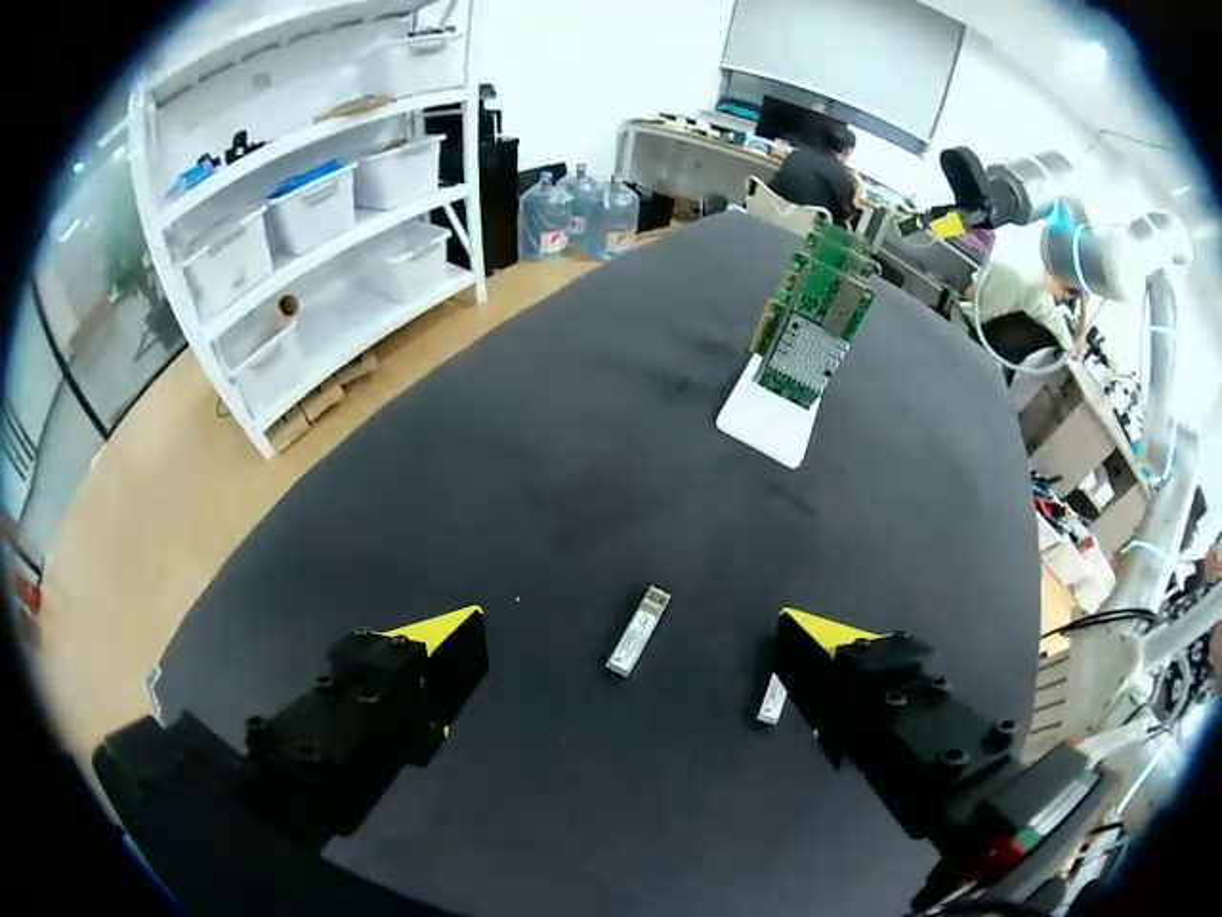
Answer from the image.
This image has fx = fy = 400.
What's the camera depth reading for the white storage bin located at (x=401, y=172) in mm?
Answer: about 902 millimeters
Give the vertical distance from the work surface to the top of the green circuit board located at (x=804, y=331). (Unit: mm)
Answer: about 150 millimeters
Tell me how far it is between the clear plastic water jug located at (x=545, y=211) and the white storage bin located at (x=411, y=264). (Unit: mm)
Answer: about 821 millimeters
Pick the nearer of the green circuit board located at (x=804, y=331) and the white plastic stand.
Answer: the green circuit board
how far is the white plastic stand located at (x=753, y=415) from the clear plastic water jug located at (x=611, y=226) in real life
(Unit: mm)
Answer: about 1920 millimeters
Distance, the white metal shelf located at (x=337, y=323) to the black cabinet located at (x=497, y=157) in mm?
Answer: about 991 millimeters
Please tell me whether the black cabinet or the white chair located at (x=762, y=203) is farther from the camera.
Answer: the white chair
